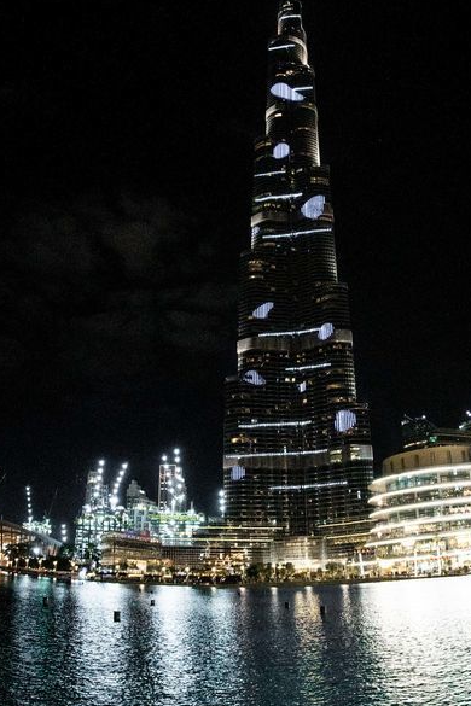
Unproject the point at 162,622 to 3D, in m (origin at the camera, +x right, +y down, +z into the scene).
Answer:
(-4.86, 19.64, 54.00)

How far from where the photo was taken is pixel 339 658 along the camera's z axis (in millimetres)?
26828

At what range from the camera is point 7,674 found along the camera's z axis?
92.2 ft

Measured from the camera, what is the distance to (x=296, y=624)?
155 feet

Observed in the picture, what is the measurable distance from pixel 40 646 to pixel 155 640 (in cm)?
600

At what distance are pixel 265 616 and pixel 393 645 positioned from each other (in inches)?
1222

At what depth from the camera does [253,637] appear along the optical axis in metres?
38.7

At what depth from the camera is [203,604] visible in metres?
80.4

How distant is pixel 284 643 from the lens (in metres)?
34.6

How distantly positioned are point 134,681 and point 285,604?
55501 mm

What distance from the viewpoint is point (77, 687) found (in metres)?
24.9

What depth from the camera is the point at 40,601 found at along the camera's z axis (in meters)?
78.4

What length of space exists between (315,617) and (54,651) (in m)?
23.3

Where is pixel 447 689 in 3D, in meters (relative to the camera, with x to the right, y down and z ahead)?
(5.41, 8.35, 17.39)

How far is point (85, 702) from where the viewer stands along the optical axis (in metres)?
21.8

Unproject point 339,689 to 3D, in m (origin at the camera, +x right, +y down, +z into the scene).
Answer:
(3.11, 9.40, 20.02)

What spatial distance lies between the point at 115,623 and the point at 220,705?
35563 millimetres
